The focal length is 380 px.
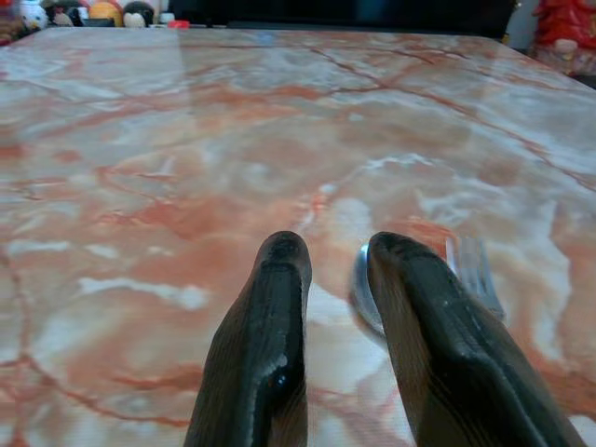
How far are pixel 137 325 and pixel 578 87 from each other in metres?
0.627

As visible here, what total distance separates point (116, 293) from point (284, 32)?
676mm

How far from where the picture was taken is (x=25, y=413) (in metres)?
0.153

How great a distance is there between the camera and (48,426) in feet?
0.492

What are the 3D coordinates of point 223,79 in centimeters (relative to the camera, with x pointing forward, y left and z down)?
(48.4, 9.2, -17.6)

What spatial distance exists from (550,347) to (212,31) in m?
0.774

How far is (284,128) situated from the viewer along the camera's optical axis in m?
0.372

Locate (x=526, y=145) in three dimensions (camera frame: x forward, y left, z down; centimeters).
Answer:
(35.9, -22.5, -6.8)

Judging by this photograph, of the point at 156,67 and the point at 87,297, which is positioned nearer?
the point at 87,297

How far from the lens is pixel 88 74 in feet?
1.624

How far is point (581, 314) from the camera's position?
0.658 ft

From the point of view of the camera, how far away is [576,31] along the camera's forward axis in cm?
109.2

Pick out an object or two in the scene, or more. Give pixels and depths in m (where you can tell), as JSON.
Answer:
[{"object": "fork", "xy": [475, 266], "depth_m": 0.224}, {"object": "metal spoon", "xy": [366, 291]}]

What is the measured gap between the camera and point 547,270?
0.225 metres

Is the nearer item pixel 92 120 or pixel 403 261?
pixel 403 261

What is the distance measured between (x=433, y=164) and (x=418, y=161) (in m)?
0.013

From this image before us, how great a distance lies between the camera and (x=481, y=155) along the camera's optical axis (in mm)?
340

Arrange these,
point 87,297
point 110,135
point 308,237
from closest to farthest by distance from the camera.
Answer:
point 87,297
point 308,237
point 110,135
